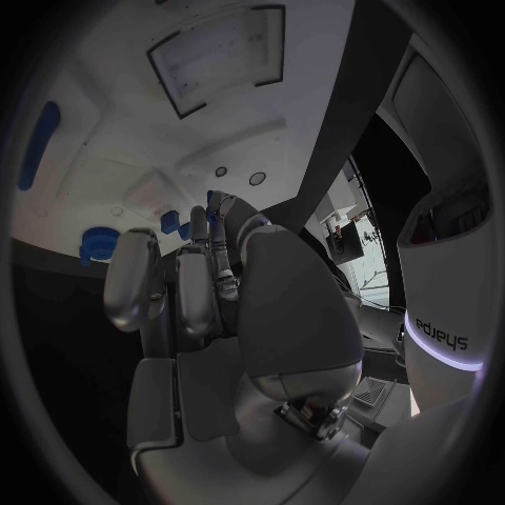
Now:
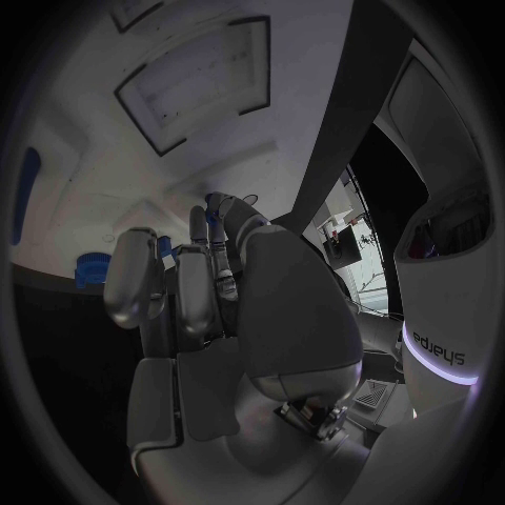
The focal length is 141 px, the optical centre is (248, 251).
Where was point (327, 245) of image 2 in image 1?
[330, 240]
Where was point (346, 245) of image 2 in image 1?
[349, 241]
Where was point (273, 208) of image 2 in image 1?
[279, 190]
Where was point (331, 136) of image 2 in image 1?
[337, 120]
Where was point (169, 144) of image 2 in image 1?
[190, 107]
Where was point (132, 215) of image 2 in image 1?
[143, 185]
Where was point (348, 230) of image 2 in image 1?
[351, 226]
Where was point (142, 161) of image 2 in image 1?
[159, 128]
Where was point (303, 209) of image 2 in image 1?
[308, 196]
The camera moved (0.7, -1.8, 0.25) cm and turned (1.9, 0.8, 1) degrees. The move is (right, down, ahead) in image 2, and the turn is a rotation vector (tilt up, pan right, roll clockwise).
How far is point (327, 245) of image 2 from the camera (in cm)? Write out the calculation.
Same point in image 1: (330, 240)
Lens distortion: too large to triangulate
Depth ≈ 168.6 cm
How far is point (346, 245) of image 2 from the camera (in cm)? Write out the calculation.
Same point in image 1: (349, 241)
Lens distortion: too large to triangulate
Depth ≈ 148.2 cm
